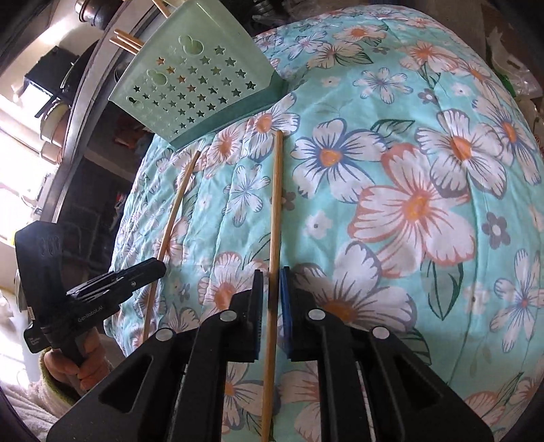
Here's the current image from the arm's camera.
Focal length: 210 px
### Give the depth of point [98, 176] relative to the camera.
1.176 m or so.

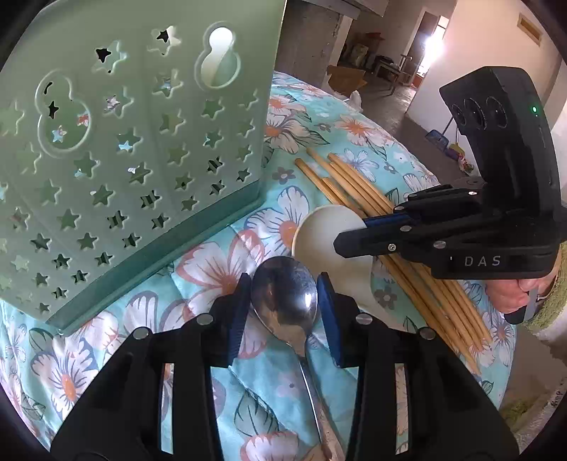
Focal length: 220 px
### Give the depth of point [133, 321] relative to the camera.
0.089 m or so.

